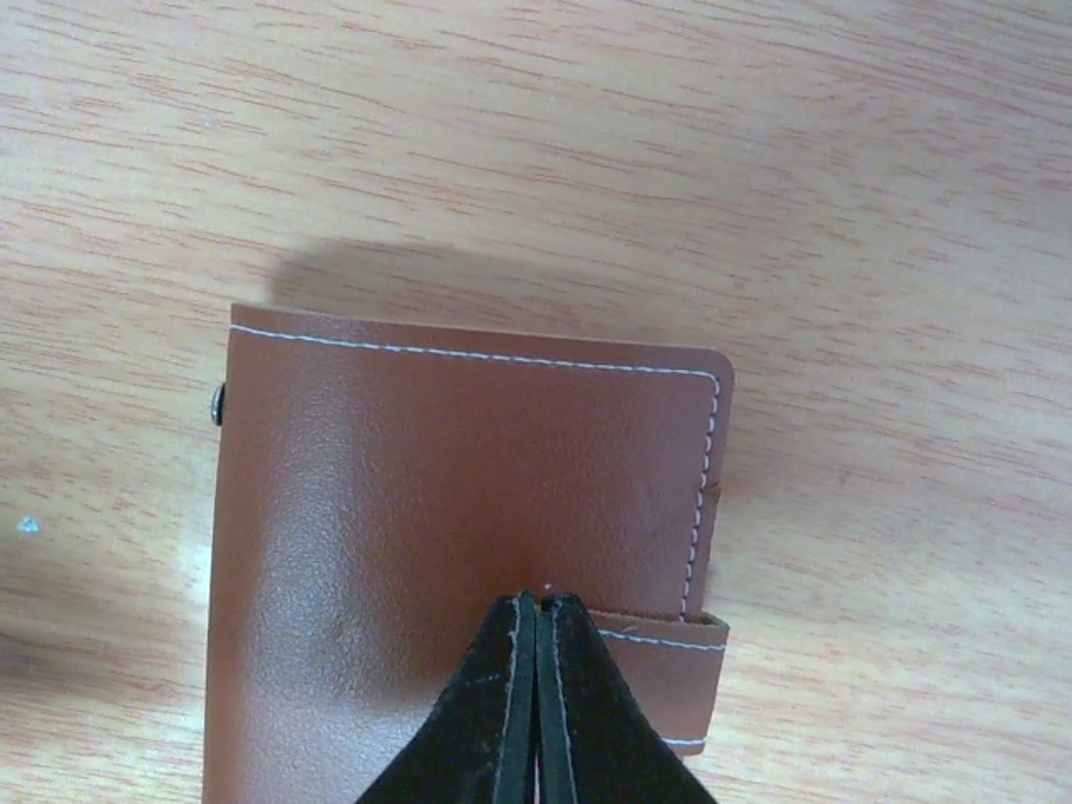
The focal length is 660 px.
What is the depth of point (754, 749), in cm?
12.3
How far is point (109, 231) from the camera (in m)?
0.105
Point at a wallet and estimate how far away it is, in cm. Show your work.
Pixel: (419, 473)
Edge pixels: (213, 554), (706, 571)
Apparent span = √((706 − 213)² + (571 − 554)²) = 493 px
Real span ≈ 7.6 cm
Depth = focal length × real span ÷ apparent span = 660 × 7.6 ÷ 493 = 10.2 cm
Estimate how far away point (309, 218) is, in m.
0.105
